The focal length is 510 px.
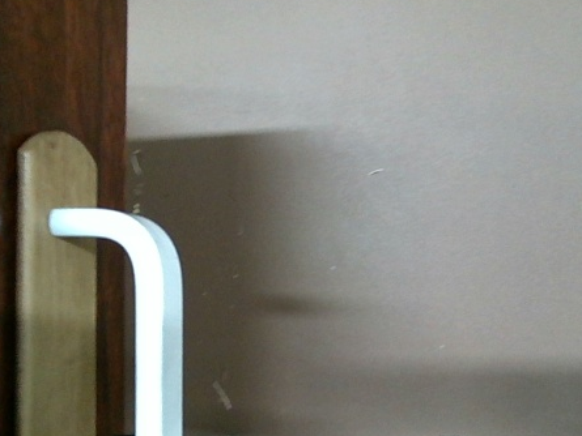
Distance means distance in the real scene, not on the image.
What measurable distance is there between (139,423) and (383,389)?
156 millimetres

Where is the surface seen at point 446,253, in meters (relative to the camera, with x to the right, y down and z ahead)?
(0.079, 0.018, 0.252)

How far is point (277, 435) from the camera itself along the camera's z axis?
270mm

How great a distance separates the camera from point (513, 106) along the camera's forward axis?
9.75 inches

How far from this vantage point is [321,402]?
0.867 ft

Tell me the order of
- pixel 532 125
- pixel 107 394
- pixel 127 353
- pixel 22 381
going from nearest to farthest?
pixel 22 381
pixel 107 394
pixel 127 353
pixel 532 125

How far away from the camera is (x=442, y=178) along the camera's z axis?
0.254 m

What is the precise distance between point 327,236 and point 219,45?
4.87 inches

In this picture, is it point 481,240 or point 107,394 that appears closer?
point 107,394

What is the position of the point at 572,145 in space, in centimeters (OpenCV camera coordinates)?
(13.6, -3.5, 23.9)

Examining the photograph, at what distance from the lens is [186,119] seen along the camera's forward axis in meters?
0.294

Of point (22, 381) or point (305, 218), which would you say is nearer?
point (22, 381)

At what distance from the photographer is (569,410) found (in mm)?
231

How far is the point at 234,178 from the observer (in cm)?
28.4

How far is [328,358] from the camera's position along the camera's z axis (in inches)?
10.41

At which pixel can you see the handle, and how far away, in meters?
(154, 370), 0.132 meters

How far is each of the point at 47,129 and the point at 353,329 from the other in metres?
0.172
